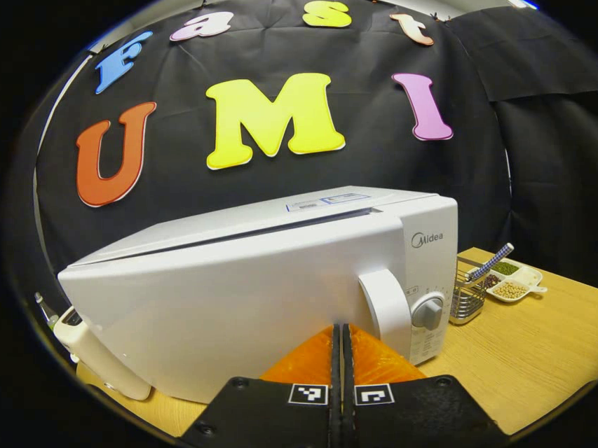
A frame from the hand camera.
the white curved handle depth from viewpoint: 0.115 meters
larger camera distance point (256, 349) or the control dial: the control dial
